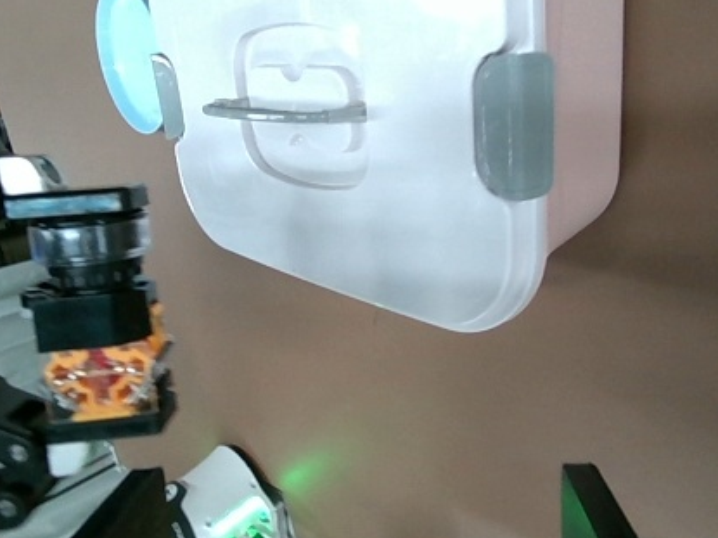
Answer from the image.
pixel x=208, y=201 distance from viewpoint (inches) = 20.3
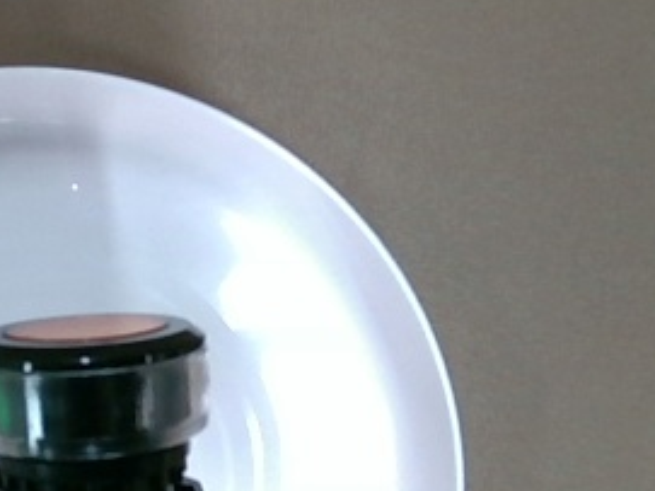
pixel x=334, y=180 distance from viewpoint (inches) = 8.5
